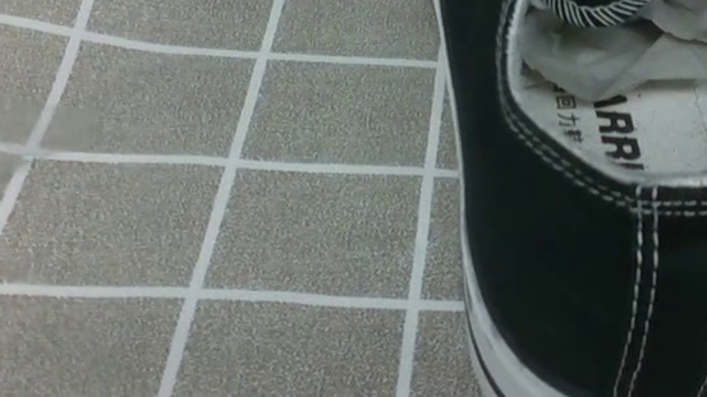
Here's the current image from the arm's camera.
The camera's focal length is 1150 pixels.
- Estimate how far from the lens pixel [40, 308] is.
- It's roughly 26.6 cm from the lens.
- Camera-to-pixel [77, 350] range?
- It's 25.8 cm away.
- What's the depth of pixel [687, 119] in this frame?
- That's 26.1 cm.
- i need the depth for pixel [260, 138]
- Estimated at 29.5 cm.
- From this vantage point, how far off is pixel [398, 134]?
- That's 29.3 cm.
